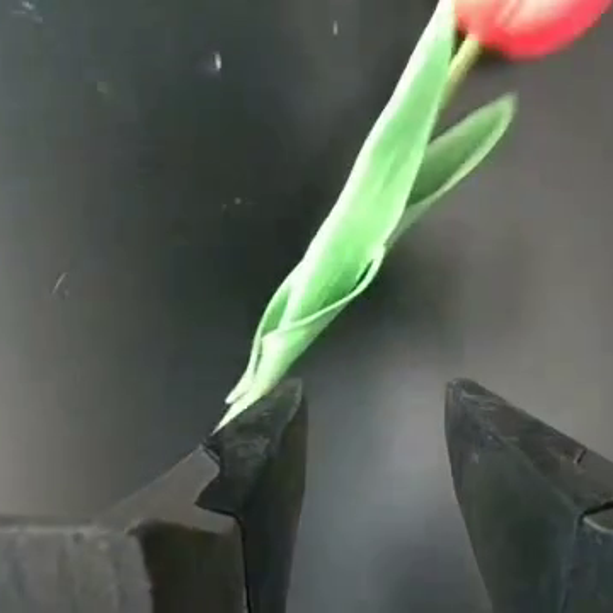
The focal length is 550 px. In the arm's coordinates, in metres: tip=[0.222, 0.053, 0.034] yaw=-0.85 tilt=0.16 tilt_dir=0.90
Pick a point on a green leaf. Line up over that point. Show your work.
Green leaf: at (406, 172)
Going straight down, the gripper lands at: (374, 348)
Offset right in the picture ~ 0.007 m
Offset up in the picture ~ 0.047 m
Picture right, in the arm's axes = (cos(yaw), sin(yaw)) = (cos(-0.85), sin(-0.85)) = (0.660, -0.751)
Picture up, in the arm's axes = (-sin(yaw), cos(yaw)) = (0.751, 0.660)
Move = offset right * picture right + offset up * picture up = 0.007 * (0.660, -0.751) + 0.047 * (0.751, 0.660) = (0.040, 0.026) m
Target = tip + move = (0.222, 0.053) + (0.040, 0.026) = (0.262, 0.079) m
Distance to move = sqrt(0.040**2 + 0.026**2) = 0.048 m
Lined up before the move (within 0.02 m)? 0.048 >= 0.02, so no
